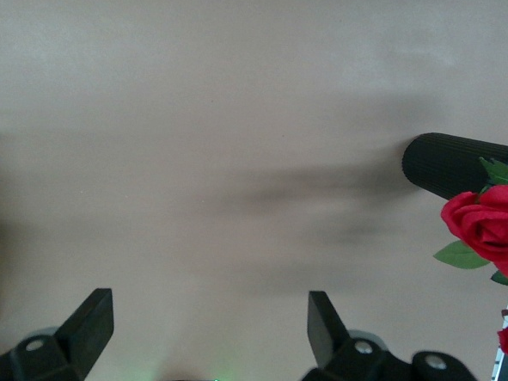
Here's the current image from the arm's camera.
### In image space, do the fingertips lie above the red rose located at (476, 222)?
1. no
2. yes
1.

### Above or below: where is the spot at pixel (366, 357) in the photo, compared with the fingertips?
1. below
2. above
1.

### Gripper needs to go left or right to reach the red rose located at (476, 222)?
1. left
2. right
2.

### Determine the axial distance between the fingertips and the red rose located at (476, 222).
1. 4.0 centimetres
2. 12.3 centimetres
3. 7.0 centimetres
3.

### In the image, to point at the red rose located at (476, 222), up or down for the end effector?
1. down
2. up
2.

